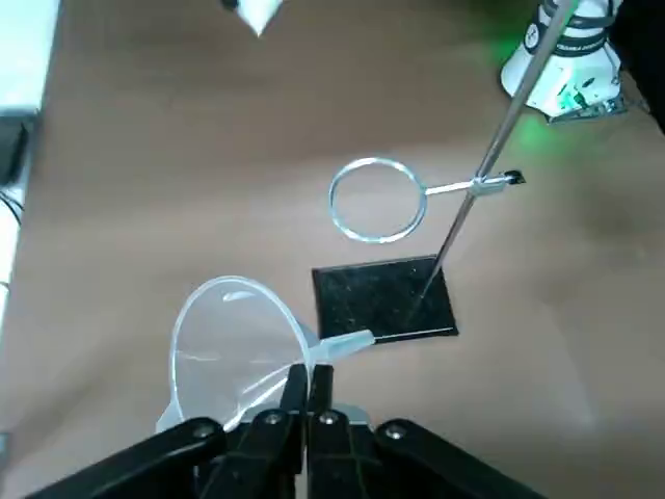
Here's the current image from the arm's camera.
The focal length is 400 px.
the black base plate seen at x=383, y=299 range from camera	621 millimetres
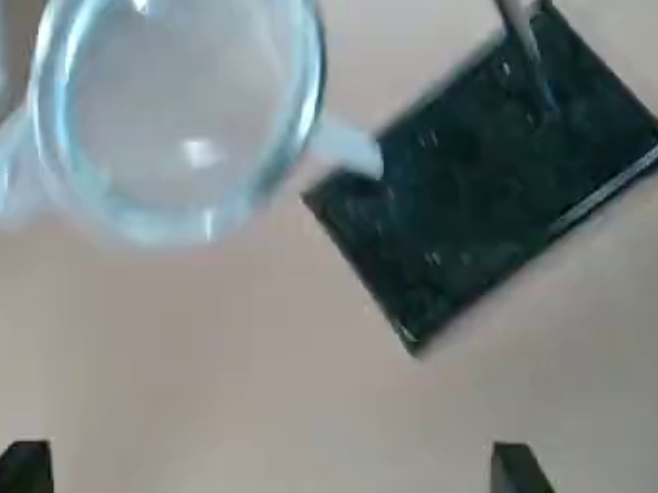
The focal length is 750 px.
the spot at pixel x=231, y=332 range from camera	540 millimetres
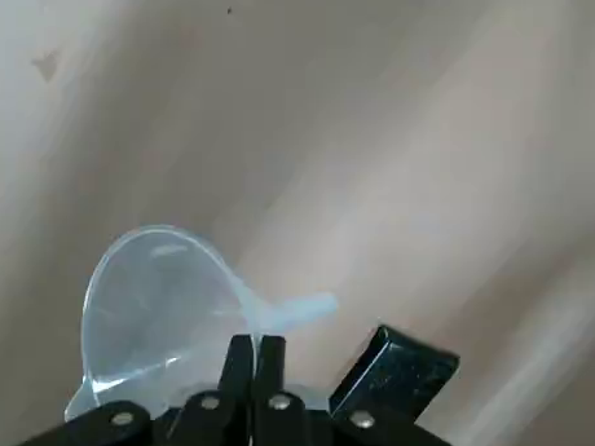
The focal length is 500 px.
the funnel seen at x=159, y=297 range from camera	213 millimetres
